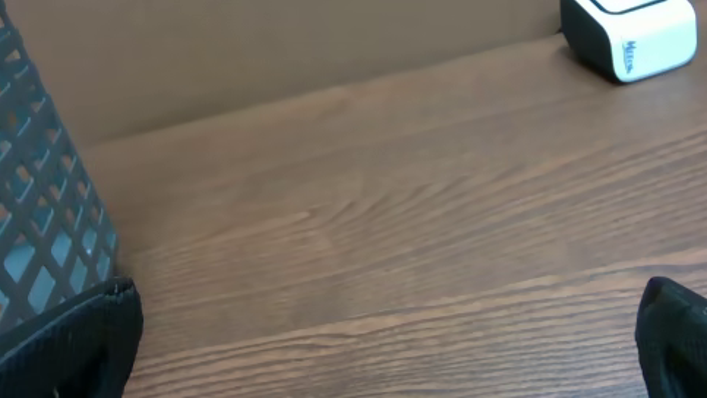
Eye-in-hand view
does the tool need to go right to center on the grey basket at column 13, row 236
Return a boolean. False
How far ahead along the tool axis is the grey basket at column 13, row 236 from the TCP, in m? The grey basket at column 13, row 236 is 0.117 m ahead.
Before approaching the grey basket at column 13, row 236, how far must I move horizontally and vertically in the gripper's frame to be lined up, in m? Move the gripper 0.182 m to the left and 0.076 m down.
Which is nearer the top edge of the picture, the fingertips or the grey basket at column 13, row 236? The grey basket at column 13, row 236 is nearer the top of the picture than the fingertips.
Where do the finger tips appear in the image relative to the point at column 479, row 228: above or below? The finger tips appear below the point at column 479, row 228 in the image.
